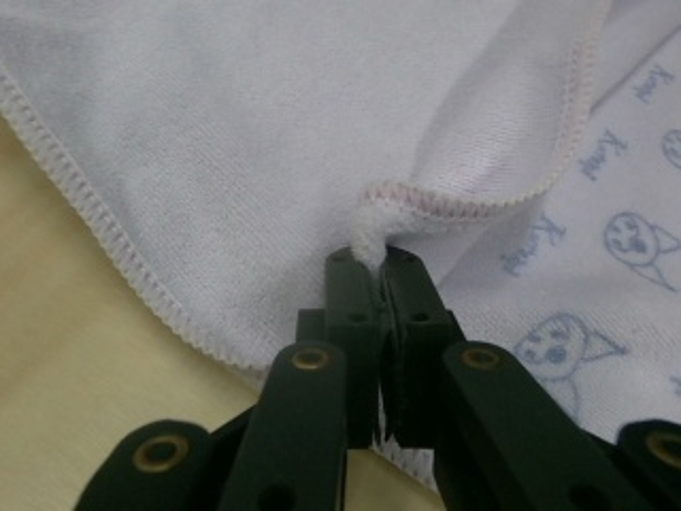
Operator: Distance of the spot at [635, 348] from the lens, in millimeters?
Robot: about 128 millimeters
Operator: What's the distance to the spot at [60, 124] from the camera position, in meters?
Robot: about 0.110 meters
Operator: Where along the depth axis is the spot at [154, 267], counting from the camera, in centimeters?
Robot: about 10.2 centimeters
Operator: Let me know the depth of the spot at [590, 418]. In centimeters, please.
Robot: about 11.2 centimeters
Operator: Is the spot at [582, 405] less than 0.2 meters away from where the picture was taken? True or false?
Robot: true
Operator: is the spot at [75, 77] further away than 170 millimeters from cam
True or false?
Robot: false
